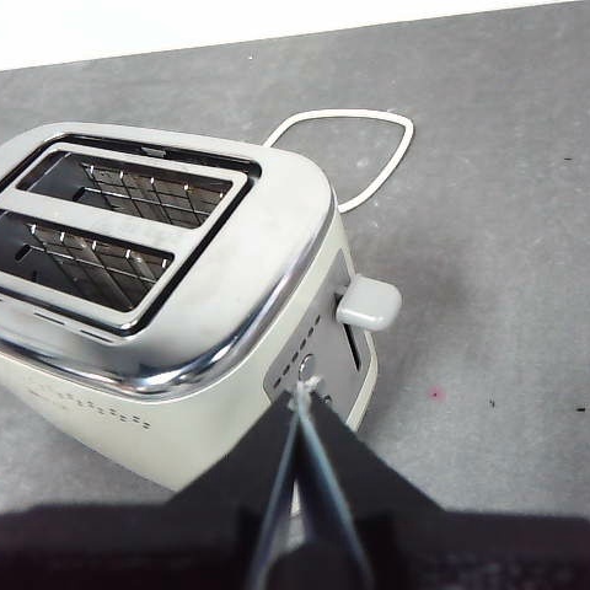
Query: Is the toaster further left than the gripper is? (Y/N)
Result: Y
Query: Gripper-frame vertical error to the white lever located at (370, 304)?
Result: down 1.2 in
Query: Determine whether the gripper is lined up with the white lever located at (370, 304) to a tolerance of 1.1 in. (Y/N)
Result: N
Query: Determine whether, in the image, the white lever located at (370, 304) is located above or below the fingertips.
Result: above
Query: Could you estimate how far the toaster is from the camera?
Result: 9.1 in
